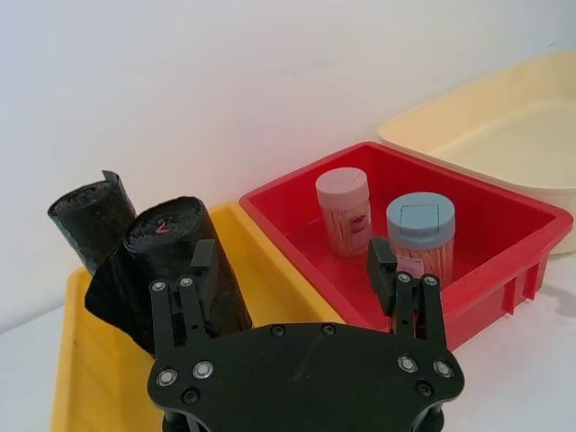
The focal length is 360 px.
Report the depth value at the taller plain black roll at [88, 213]. Roughly is fine.
22 centimeters.
Camera-to-point [374, 175] range? Roughly is fine.
Its depth is about 43 centimeters.
Find the depth of point [246, 51]. Roughly is fine.
Maybe 40 centimeters.
Give me the direct distance from the taller plain black roll at [88, 213] to point [246, 51]. Roughly is fine.
Approximately 26 centimeters.
Depth estimate for point [536, 266], please. Roughly is fine.
Depth: 24 centimeters.
